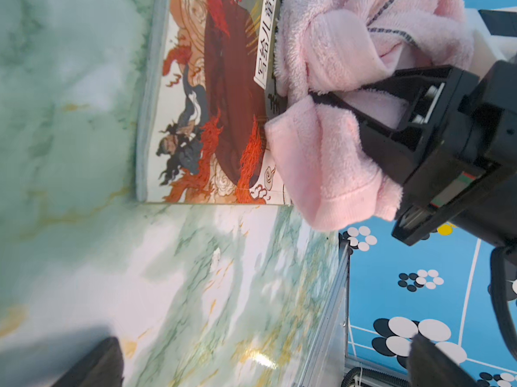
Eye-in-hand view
> In this picture, the book is left of the gripper or right?
Left.
> I need the offset from my fingertips to the fluffy pink cloth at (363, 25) along my own left/right, up/down and forward/back axes. Write numbers in words.
Right five centimetres, up nine centimetres, forward ten centimetres.
> how far till the fingertips are even with the book
Write numbers in words.
Six centimetres.
> From the gripper's perspective, how far above or below its aim is the book? Write numbers in words.
Up six centimetres.
